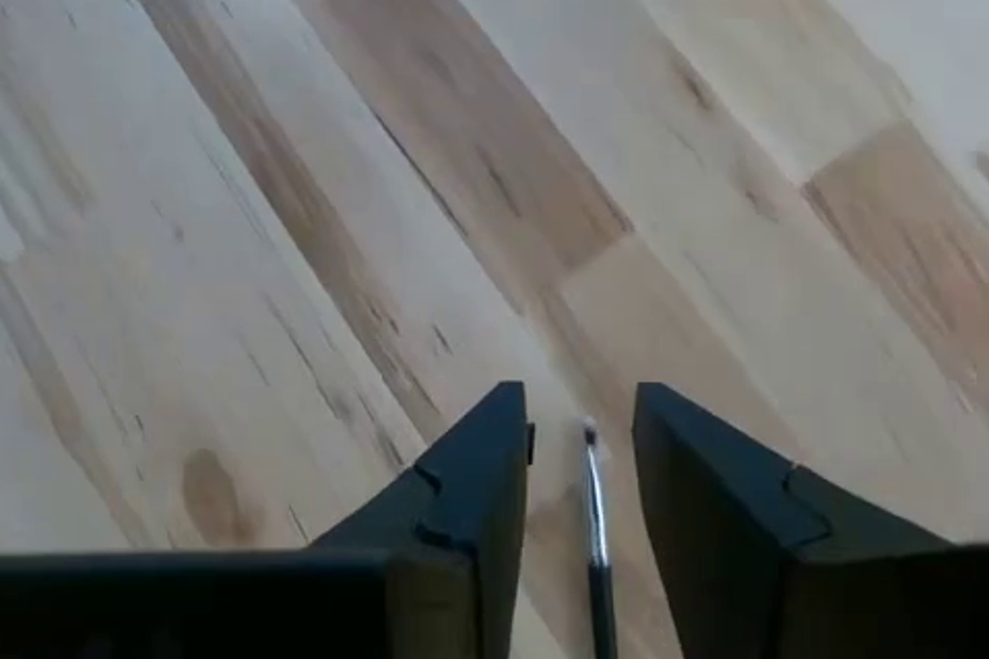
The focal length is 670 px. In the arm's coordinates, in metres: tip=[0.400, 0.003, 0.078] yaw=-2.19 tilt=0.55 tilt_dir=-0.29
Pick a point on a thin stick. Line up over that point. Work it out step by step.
Thin stick: pixel (595, 542)
Spot straight below the gripper: (623, 404)
Offset right in the image ≈ -0.009 m
Offset up in the image ≈ -0.038 m
Image right, in the arm's axes = (cos(yaw), sin(yaw)) = (cos(-2.19), sin(-2.19)) = (-0.580, -0.814)
Image up, in the arm's axes = (-sin(yaw), cos(yaw)) = (0.814, -0.580)
Move = offset right × image right + offset up × image up = -0.009 × (-0.580, -0.814) + (-0.038) × (0.814, -0.580) = (-0.026, 0.029) m
Target = tip + move = (0.400, 0.003) + (-0.026, 0.029) = (0.374, 0.032) m
Length of the move = √((-0.026)² + 0.029²) = 0.039 m
Lined up already (within 0.02 m)? 0.039 ≥ 0.02, so no
